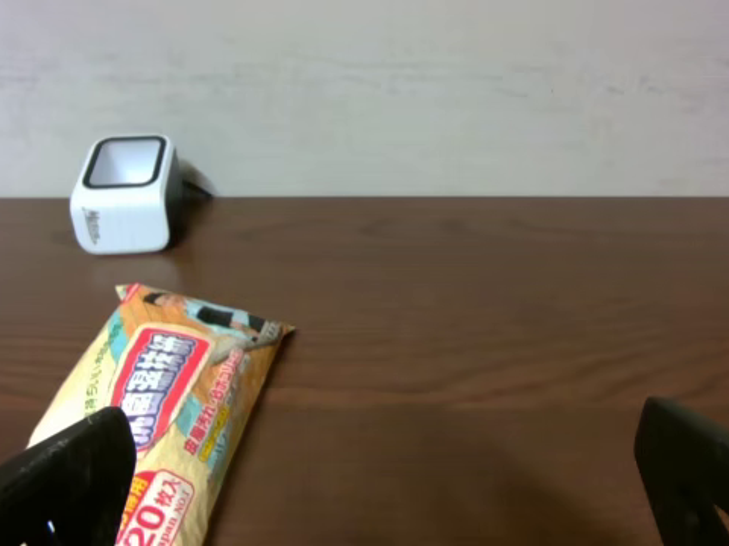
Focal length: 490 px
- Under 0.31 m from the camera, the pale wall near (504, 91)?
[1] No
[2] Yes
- [1]
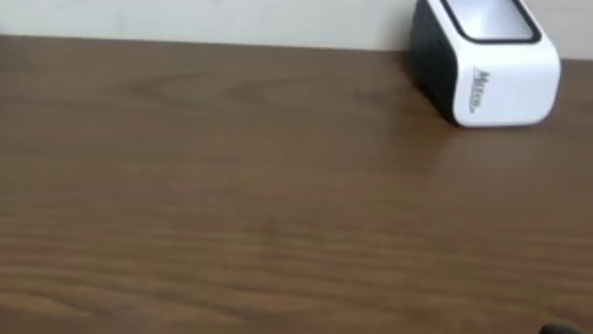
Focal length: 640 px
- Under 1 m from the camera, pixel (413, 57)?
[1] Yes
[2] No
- [1]
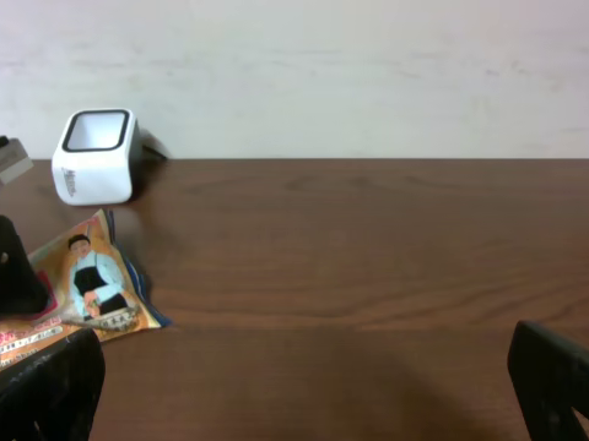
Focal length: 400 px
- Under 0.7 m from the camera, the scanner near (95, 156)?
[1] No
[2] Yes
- [2]
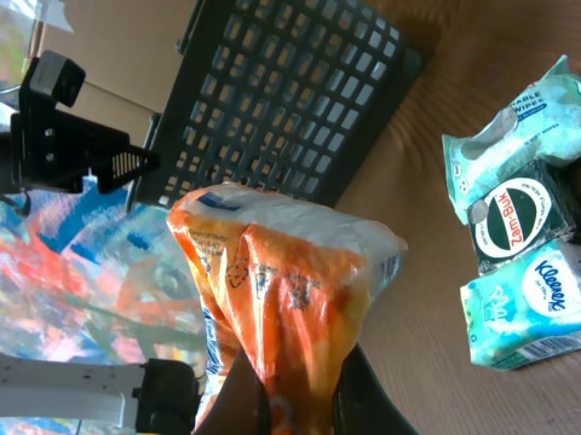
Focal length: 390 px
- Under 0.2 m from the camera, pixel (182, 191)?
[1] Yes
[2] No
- [2]
